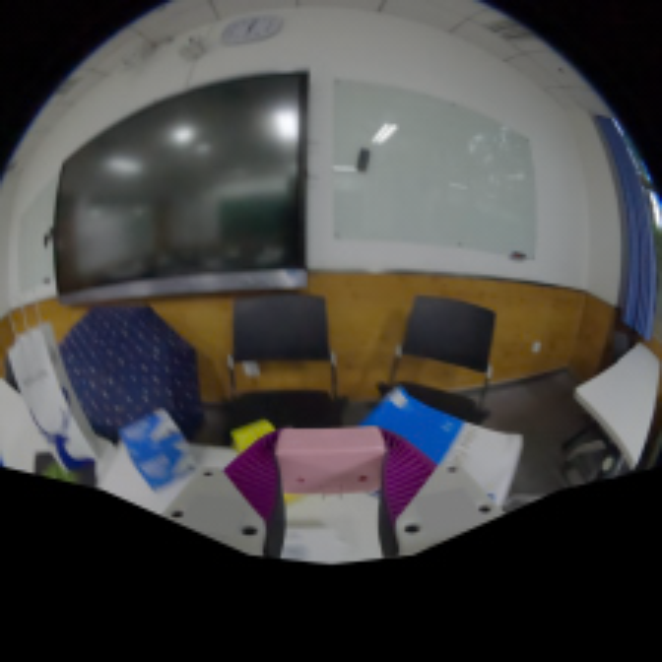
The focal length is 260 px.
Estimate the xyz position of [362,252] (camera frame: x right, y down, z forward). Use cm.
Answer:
(16.1, -40.8, 131.8)

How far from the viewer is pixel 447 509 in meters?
0.07

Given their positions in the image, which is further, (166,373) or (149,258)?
(149,258)

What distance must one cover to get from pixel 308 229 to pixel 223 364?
3.043 ft

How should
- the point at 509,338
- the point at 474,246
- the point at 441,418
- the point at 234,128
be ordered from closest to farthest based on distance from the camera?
the point at 441,418, the point at 234,128, the point at 474,246, the point at 509,338

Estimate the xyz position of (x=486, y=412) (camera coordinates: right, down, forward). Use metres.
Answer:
(0.705, 0.374, 0.981)

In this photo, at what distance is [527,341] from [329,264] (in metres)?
1.74

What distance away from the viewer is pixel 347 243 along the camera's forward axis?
4.227 ft

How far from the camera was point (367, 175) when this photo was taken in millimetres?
1137

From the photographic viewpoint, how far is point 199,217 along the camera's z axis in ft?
3.35

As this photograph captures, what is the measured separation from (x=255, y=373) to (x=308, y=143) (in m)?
1.33

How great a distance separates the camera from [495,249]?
136.6 cm

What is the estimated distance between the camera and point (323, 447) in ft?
0.39

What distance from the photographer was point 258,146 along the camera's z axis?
922 mm

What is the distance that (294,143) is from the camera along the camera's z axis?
939 millimetres

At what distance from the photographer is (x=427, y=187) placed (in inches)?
46.45

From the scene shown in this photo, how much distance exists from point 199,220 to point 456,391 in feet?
6.52

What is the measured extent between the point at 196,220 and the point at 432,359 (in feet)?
4.33

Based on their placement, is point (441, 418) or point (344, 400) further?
point (344, 400)

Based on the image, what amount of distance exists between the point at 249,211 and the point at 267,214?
85mm

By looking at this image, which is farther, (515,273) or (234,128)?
(515,273)

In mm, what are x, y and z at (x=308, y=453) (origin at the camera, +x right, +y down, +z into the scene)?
(-11, 61, 117)

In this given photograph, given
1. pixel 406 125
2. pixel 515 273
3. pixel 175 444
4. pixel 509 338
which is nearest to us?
pixel 175 444
